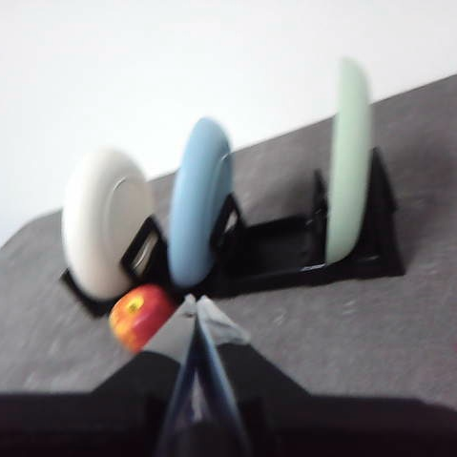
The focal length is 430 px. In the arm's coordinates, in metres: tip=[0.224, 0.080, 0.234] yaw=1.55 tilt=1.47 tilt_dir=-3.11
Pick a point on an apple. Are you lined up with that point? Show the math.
Apple: at (144, 309)
Spot straight below the gripper: below the picture
Gap right in the picture ≈ -0.126 m
Gap up in the picture ≈ 0.246 m
Picture right, in the arm's axes = (cos(yaw), sin(yaw)) = (cos(1.55), sin(1.55)) = (0.021, 1.000)
Picture up, in the arm's axes = (-sin(yaw), cos(yaw)) = (-1.000, 0.021)
Move = gap right × picture right + gap up × picture up = -0.126 × (0.021, 1.000) + 0.246 × (-1.000, 0.021) = (-0.249, -0.121) m
New position = tip + move = (0.224, 0.080) + (-0.249, -0.121) = (-0.025, -0.041) m
Distance to move = √((-0.249)² + (-0.121)²) = 0.277 m
Lined up (within 0.02 m)? 0.277 ≥ 0.02, so no
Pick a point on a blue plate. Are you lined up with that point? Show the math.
Blue plate: at (203, 180)
Spot straight below the gripper: below the picture
Gap right in the picture ≈ -0.020 m
Gap up in the picture ≈ 0.277 m
Picture right, in the arm's axes = (cos(yaw), sin(yaw)) = (cos(1.55), sin(1.55)) = (0.021, 1.000)
Picture up, in the arm's axes = (-sin(yaw), cos(yaw)) = (-1.000, 0.021)
Move = gap right × picture right + gap up × picture up = -0.020 × (0.021, 1.000) + 0.277 × (-1.000, 0.021) = (-0.277, -0.014) m
New position = tip + move = (0.224, 0.080) + (-0.277, -0.014) = (-0.053, 0.066) m
Distance to move = √((-0.277)² + (-0.014)²) = 0.277 m
Lined up (within 0.02 m)? 0.277 ≥ 0.02, so no
